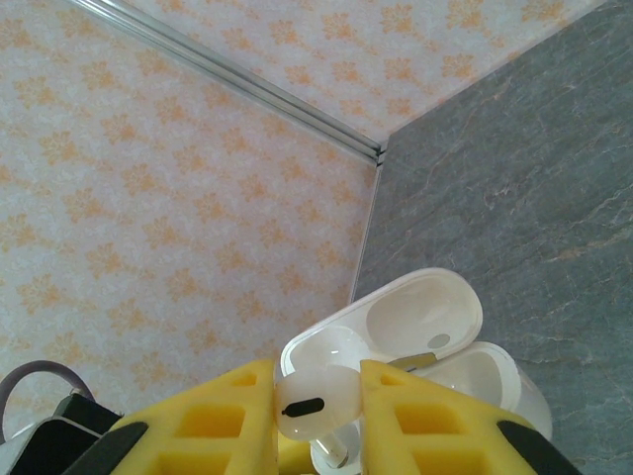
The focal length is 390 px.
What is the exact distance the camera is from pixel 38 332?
547 mm

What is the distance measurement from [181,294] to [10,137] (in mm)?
344

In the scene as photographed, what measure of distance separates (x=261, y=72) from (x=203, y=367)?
0.550 metres

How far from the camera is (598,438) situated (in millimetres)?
303

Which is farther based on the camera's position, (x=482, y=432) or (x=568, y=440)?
(x=568, y=440)

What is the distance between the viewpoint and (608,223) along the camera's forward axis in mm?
354

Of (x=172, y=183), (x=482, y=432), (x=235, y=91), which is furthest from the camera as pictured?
(x=235, y=91)

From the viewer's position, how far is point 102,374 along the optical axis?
576 millimetres

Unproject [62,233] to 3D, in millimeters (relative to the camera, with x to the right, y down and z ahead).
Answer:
(-391, -2, 581)

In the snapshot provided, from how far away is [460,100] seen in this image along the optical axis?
629 millimetres

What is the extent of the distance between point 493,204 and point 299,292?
0.399 m

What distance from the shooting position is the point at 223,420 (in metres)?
0.072

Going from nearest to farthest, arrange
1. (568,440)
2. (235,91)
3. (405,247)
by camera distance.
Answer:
(568,440) < (405,247) < (235,91)

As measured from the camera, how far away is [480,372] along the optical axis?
89mm

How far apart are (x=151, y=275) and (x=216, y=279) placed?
10.5 centimetres

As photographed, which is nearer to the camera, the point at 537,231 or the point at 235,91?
the point at 537,231

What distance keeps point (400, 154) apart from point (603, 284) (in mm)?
454

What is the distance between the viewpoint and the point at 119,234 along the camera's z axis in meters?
0.618

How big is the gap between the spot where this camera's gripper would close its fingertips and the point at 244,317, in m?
0.624

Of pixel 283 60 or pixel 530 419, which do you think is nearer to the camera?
pixel 530 419

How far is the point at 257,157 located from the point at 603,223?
1.879ft

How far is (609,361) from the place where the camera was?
0.315 meters

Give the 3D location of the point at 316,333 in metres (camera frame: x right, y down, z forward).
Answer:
(-0.001, 0.028, 0.107)

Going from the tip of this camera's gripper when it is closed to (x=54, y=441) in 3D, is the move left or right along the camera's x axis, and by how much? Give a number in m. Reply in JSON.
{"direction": "left", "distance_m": 0.079}

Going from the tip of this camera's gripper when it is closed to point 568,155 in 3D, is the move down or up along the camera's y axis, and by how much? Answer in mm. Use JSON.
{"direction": "up", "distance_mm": 121}

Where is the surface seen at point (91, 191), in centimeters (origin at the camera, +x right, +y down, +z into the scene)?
(-36.4, -6.8, 61.0)

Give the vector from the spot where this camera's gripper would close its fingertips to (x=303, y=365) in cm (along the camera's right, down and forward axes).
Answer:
(-0.5, 0.3, 1.8)
